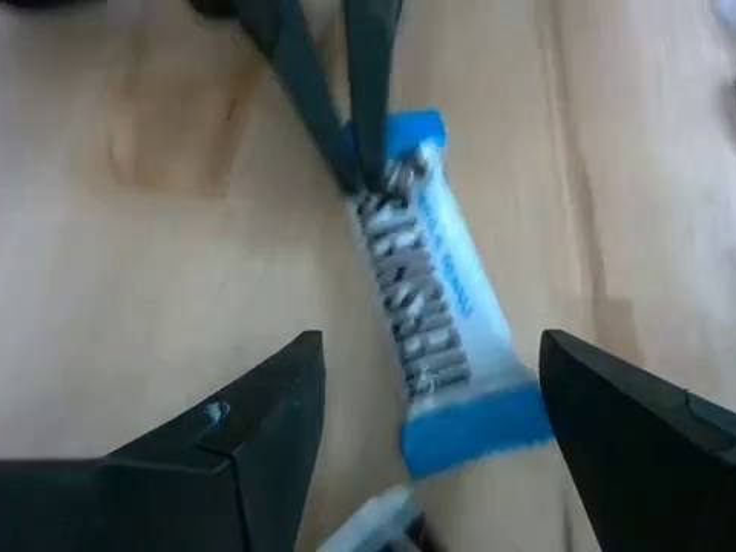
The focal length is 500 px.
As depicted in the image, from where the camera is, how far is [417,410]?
4.17 inches

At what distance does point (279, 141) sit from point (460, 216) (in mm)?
56

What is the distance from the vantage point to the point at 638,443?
71 millimetres

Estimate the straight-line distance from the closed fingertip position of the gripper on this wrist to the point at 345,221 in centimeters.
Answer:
4.7

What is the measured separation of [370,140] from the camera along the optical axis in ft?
0.39

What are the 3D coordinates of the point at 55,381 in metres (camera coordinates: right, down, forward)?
(-0.067, 0.023, 0.112)

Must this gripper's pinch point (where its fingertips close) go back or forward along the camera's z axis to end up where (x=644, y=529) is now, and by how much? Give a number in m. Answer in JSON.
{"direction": "back", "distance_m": 0.039}

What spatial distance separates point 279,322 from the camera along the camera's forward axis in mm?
120

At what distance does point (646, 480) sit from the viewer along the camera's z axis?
6.9cm

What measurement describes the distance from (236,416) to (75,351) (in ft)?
0.22

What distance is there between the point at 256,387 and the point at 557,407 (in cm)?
5.9

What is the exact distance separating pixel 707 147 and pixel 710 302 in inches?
2.25

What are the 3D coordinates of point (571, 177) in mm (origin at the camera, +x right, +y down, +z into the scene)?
(60, -29, 145)

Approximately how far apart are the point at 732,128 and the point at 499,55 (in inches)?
3.22

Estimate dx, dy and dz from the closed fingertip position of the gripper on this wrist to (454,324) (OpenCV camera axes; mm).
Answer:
(2, -7, 2)

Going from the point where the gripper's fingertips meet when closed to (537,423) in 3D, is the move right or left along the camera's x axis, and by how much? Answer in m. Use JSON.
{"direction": "right", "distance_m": 0.018}

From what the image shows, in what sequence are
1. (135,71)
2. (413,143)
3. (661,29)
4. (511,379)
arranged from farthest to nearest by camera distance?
(661,29) > (135,71) > (413,143) > (511,379)

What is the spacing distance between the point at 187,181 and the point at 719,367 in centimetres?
14.7

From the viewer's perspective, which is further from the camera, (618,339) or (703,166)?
(703,166)

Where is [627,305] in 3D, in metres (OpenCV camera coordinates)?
(0.068, 0.008, 0.127)

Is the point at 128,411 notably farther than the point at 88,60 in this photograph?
No

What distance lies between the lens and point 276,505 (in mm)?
73

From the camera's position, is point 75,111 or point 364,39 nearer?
point 364,39

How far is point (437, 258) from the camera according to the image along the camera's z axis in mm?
118

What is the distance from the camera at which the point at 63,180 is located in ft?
0.44

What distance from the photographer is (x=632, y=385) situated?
7.7 centimetres

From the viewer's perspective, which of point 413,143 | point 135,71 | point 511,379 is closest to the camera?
point 511,379
